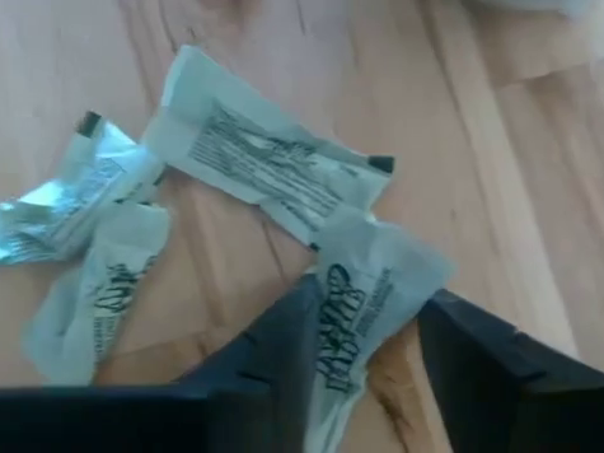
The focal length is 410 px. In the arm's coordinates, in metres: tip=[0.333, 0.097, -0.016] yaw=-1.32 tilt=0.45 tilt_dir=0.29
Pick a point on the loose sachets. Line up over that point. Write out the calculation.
Loose sachets: pixel (162, 237)
Where the gripper would land: (370, 295)
Offset right in the image ≈ -0.051 m
Offset up in the image ≈ 0.014 m
Image right, in the arm's axes = (cos(yaw), sin(yaw)) = (cos(-1.32), sin(-1.32)) = (0.248, -0.969)
Image up, in the arm's axes = (-sin(yaw), cos(yaw)) = (0.969, 0.248)
Move = offset right · image right + offset up · image up = -0.051 · (0.248, -0.969) + 0.014 · (0.969, 0.248) = (0.001, 0.053) m
Goal = tip + move = (0.333, 0.097) + (0.001, 0.053) = (0.334, 0.150) m
Distance to move = √(0.001² + 0.053²) = 0.053 m
Lined up before the move (within 0.02 m)? 0.053 ≥ 0.02, so no
